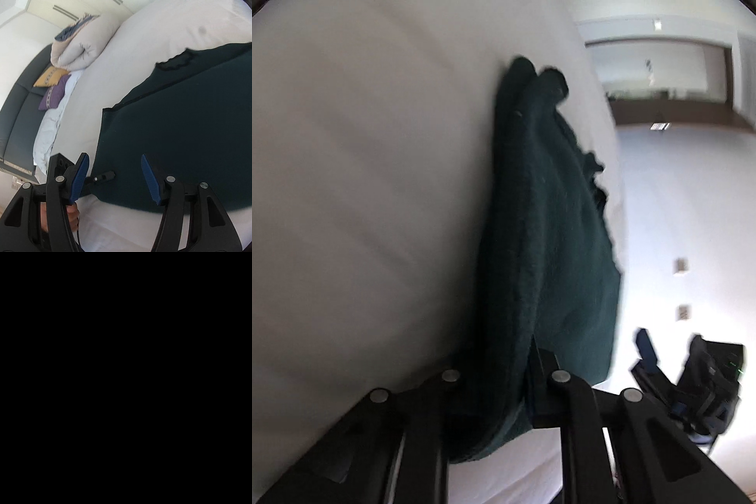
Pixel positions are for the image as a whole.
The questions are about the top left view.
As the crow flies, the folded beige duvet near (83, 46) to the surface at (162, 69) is 73 centimetres.
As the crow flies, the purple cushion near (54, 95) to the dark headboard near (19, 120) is 62 centimetres.
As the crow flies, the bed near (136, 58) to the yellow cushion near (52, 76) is 99 centimetres.
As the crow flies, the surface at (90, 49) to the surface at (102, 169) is 79 centimetres.
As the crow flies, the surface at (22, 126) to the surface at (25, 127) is 4 centimetres.
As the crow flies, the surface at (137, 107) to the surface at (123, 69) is 20 centimetres.
